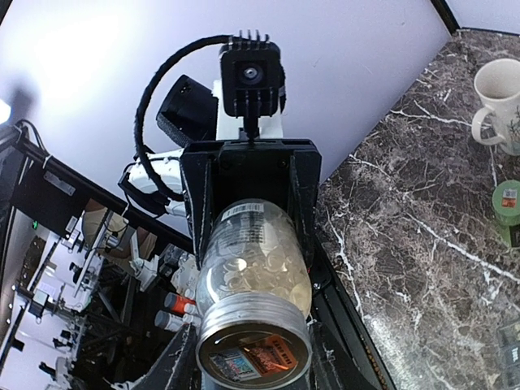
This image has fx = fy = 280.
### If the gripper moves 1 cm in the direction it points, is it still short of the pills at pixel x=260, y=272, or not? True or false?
true

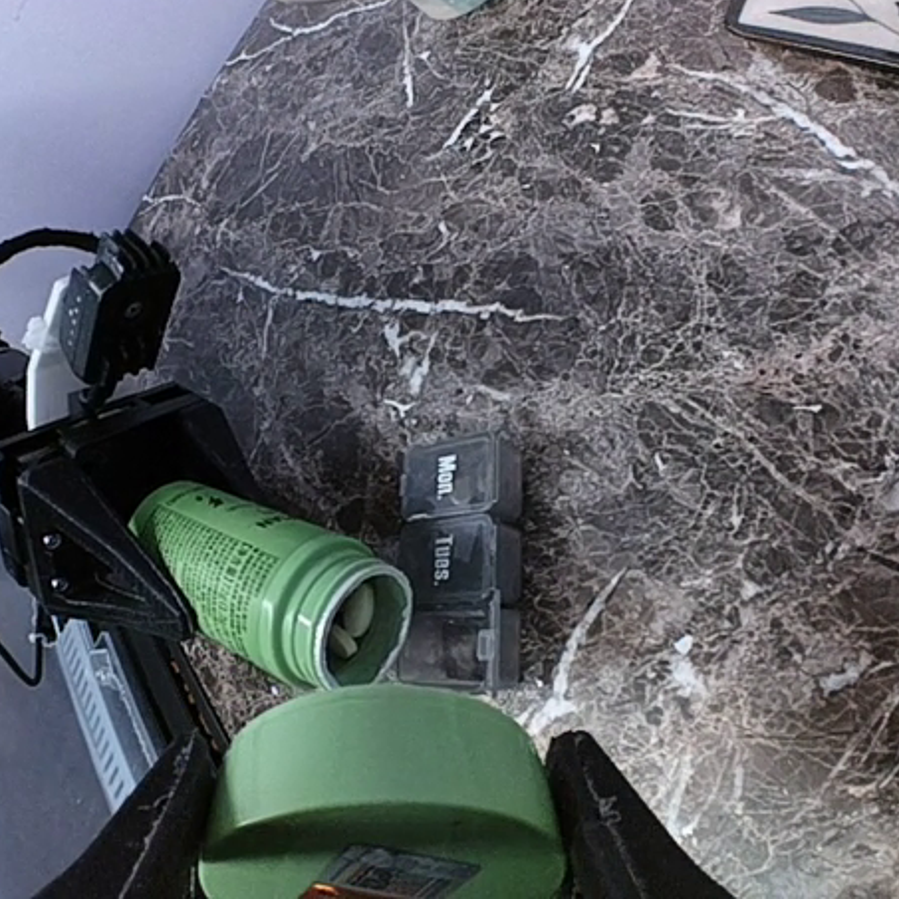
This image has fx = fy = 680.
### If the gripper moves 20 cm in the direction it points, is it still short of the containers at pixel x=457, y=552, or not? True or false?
false

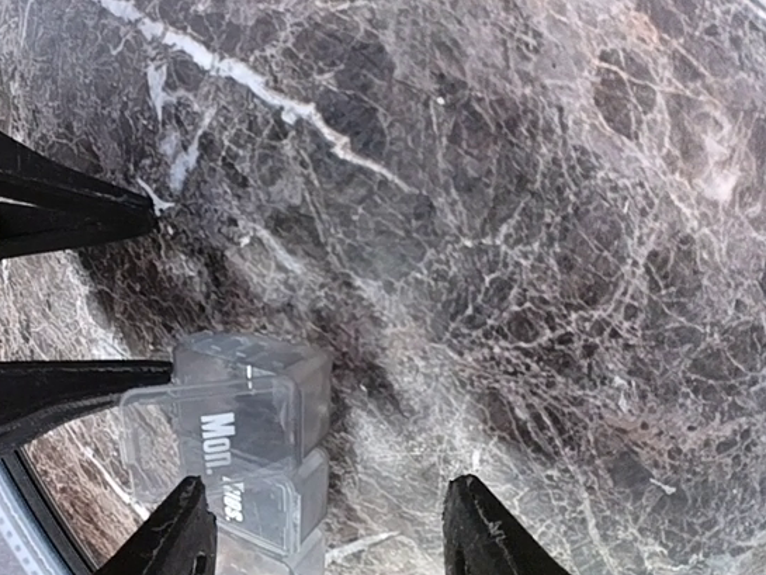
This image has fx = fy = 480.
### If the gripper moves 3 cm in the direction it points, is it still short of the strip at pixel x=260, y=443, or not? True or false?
false

